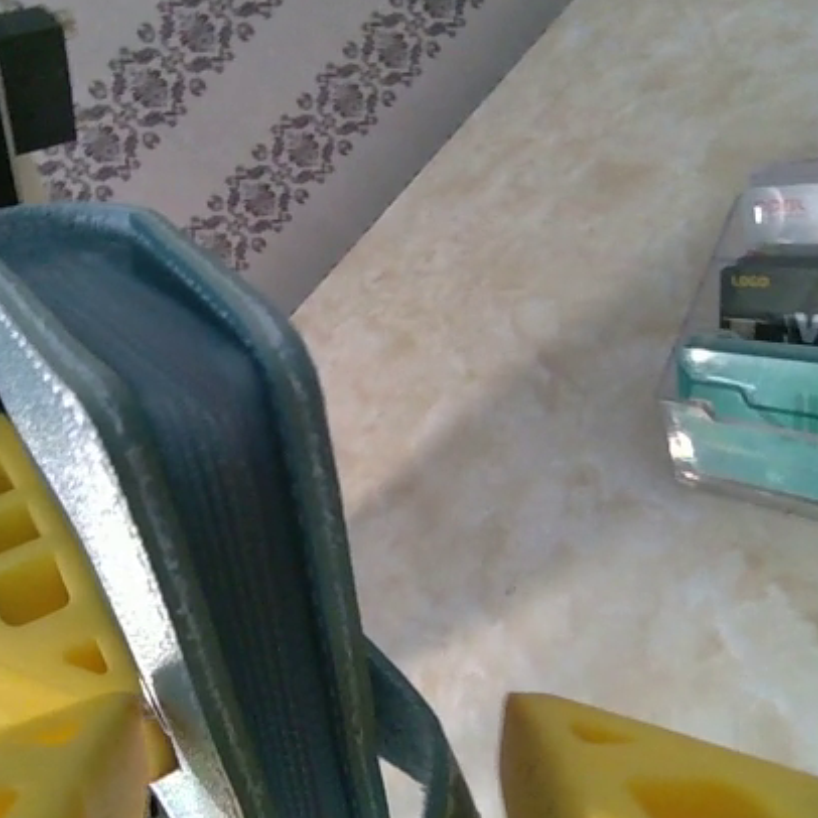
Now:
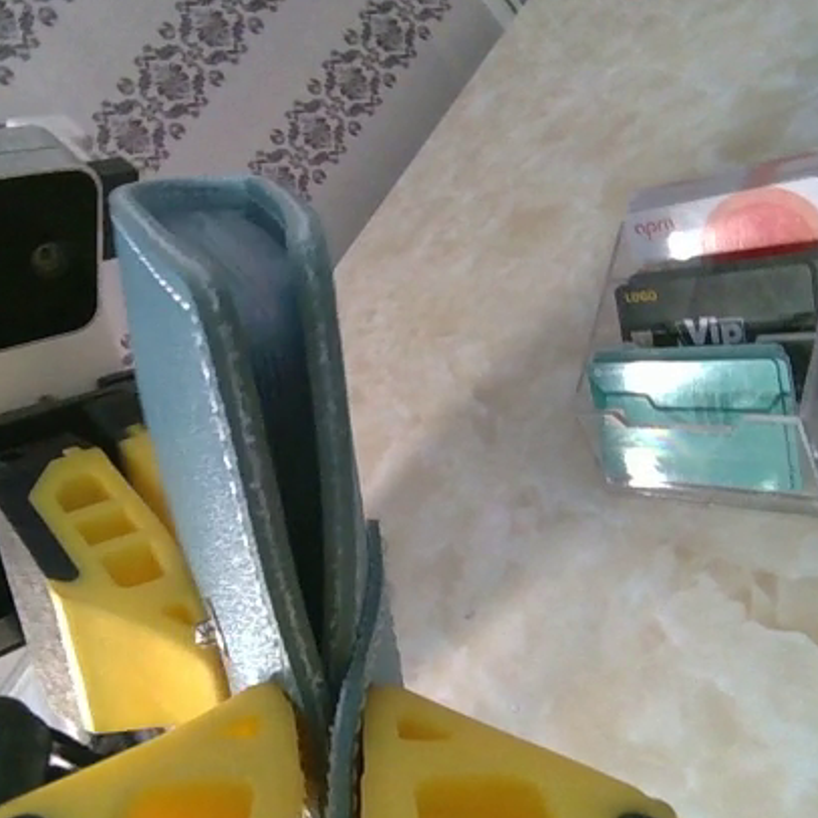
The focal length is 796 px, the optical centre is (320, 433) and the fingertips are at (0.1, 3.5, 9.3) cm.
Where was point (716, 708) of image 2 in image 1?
[772, 731]
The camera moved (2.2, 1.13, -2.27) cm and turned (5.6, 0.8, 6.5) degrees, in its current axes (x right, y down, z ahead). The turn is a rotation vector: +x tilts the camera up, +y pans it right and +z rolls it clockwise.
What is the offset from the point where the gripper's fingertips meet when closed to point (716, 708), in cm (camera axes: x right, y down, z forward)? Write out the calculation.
In image 1: (772, 731)
Lens distortion: small
Without the rotation = (772, 731) rotated by (-5.6, -0.8, -6.5) degrees = (811, 765)
Parallax in x = 811 - 716 = 95 px
Pixels from centre = 811 - 320 = 491 px
Depth = (focal length * move right - pixels from centre * move ahead) / parallax = (796 * 2.2 - 491 * (-2.27)) / 95 = (1751.2 - (-1114.57)) / 95 = 2865.77 / 95 = 30.2 cm
Right of the camera: about 15.2 cm
Down from the camera: about 10.5 cm
From the fingertips = (right, down, depth) - fingertips = (15.2, 10.5, 30.2) - (0.1, 3.5, 9.3) = (15.1, 7.0, 20.9) cm
Between the fingers? no
